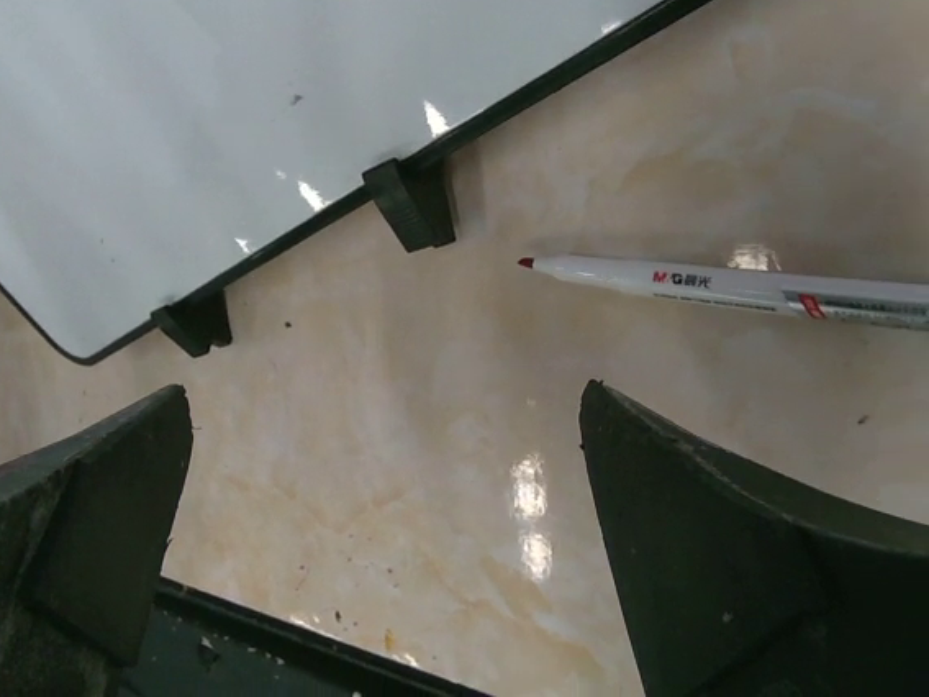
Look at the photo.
<question>Does aligning the hand with the marker involve moving right? True or false?</question>
<answer>True</answer>
<question>how far are the fingertips from the whiteboard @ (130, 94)? No need to be exact. Spell it out.</question>
<answer>Seventeen centimetres</answer>
<question>camera to the marker distance pls
No need to be exact. Spell it out.</question>
<answer>Fifteen centimetres</answer>
